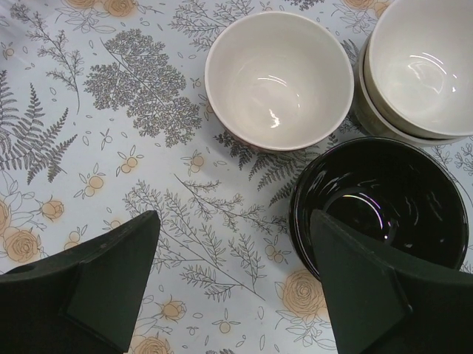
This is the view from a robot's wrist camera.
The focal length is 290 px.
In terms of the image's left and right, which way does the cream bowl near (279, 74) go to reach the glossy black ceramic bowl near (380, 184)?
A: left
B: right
B
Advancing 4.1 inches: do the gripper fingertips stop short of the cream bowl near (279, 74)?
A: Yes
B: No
A
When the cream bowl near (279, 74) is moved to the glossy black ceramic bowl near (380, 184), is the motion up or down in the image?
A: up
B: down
B
